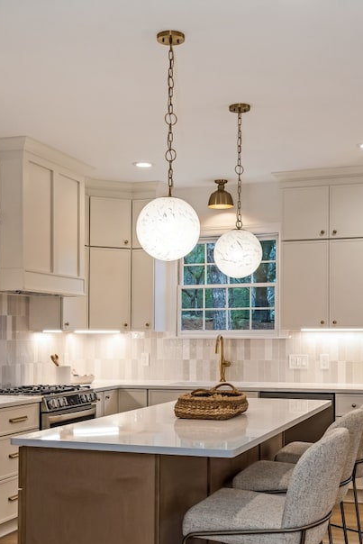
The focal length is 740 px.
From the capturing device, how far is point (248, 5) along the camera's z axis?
9.95ft

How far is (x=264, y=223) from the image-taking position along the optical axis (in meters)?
6.29

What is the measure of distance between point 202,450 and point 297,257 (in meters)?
3.54

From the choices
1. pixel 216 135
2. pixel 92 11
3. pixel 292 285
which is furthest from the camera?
pixel 292 285

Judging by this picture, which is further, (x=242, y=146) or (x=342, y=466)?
(x=242, y=146)

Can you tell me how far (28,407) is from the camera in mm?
4734

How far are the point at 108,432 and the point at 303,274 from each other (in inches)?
127

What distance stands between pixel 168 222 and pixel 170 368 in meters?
3.49

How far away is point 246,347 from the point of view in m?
6.29

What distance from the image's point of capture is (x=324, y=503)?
2619 millimetres

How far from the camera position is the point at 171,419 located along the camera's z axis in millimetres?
3479

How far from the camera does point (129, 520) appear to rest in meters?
2.69

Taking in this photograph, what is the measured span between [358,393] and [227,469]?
2.06 metres

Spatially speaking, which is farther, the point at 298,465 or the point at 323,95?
the point at 323,95

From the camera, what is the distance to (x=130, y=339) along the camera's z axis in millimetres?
6651

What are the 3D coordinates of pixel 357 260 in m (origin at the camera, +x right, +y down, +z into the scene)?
(1.37, -0.09, 5.71)

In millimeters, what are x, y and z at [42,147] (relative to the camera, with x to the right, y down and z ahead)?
(-964, -865, 5227)

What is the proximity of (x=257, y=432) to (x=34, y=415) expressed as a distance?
2.25 metres

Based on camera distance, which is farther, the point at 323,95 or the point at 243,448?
the point at 323,95

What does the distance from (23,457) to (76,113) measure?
7.65 feet

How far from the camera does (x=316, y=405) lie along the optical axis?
412cm

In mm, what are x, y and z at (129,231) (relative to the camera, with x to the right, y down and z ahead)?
(-448, -342, 6387)

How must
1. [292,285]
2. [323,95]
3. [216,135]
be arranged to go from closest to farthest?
[323,95] < [216,135] < [292,285]
